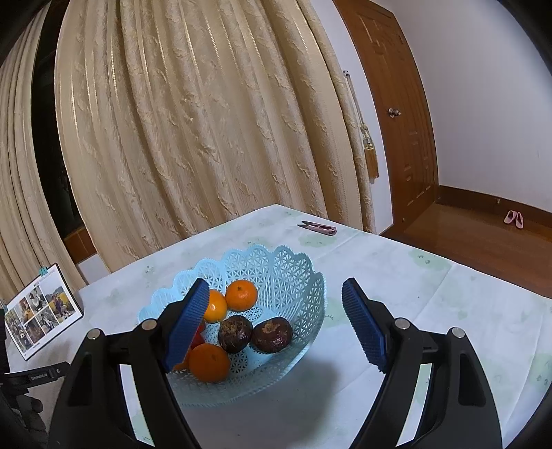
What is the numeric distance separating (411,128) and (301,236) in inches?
66.29

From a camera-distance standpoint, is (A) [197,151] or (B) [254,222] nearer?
(B) [254,222]

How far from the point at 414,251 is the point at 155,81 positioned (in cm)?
89.6

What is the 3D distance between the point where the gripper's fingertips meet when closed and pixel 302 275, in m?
0.100

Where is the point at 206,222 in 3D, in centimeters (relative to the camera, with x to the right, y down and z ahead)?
(-25.2, -1.5, 77.0)

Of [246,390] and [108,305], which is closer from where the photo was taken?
[246,390]

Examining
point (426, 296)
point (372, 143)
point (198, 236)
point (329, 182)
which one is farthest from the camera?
point (372, 143)

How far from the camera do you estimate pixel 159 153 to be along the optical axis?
0.549 meters

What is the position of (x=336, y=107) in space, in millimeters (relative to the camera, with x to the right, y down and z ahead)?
(275, -515, 793)

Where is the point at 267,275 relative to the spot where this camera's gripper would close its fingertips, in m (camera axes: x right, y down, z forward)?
(-0.009, 0.025, 0.133)

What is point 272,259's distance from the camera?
0.263m

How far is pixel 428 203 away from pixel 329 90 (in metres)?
1.653

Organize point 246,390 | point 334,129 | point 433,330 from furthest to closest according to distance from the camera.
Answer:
point 334,129
point 433,330
point 246,390

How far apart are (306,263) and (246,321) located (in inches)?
3.42

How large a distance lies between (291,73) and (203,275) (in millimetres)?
883

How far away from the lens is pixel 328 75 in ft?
2.437

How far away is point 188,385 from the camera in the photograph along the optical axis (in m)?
0.141

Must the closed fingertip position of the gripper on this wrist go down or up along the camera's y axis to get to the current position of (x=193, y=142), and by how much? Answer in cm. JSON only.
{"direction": "up", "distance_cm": 32.2}

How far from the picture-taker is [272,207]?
0.596 metres

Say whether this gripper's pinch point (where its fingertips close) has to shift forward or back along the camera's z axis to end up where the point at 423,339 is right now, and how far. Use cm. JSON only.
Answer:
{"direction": "back", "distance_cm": 7.3}

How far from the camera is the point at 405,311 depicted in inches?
6.73

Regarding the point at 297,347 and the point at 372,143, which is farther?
the point at 372,143

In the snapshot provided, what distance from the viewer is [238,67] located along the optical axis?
2.052ft

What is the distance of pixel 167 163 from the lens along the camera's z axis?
577mm

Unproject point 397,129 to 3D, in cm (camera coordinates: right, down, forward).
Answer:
(91.3, -71.7, 125.7)

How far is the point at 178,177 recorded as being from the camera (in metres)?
0.696

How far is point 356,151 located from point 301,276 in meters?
0.825
